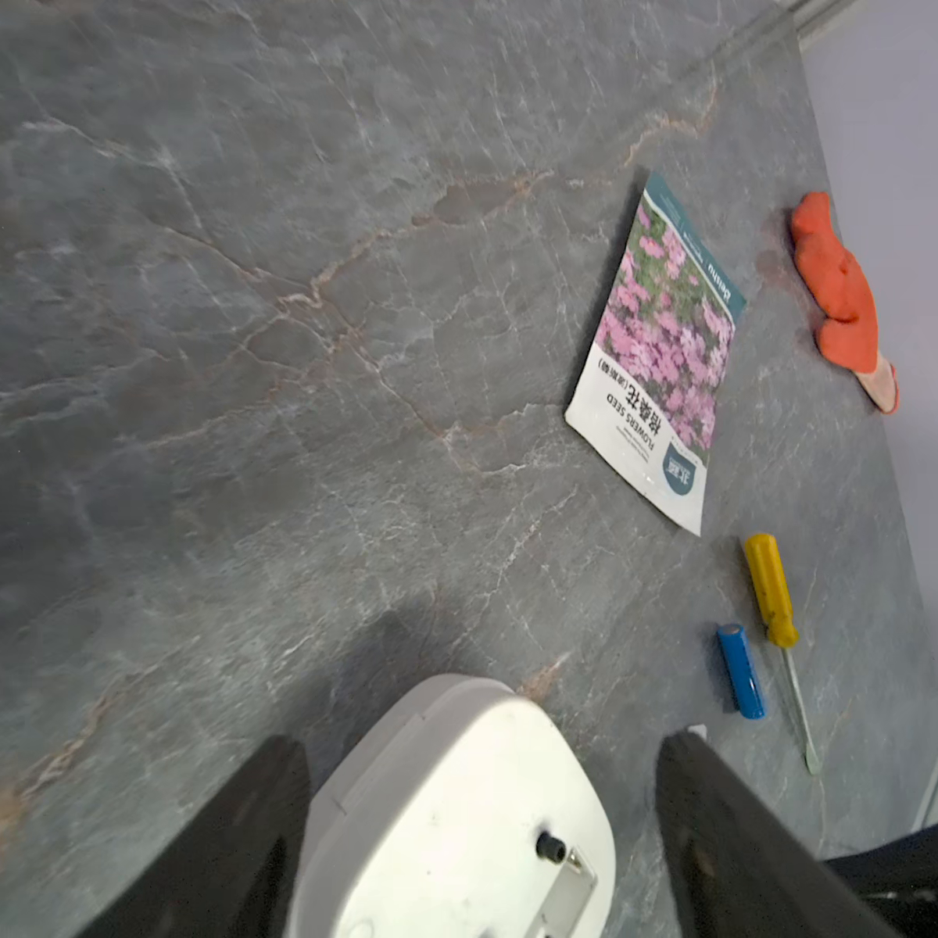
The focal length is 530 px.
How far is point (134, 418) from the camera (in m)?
0.142
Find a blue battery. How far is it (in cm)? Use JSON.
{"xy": [731, 633], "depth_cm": 29.2}
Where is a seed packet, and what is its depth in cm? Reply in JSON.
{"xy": [642, 405], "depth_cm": 27.0}
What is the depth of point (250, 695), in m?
0.150
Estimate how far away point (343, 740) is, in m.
0.164
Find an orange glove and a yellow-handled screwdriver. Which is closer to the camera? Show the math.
Orange glove: at (825, 262), depth ≈ 44.1 cm
Yellow-handled screwdriver: at (762, 555), depth ≈ 31.7 cm
Comparison: 31.7 < 44.1
Closer: yellow-handled screwdriver
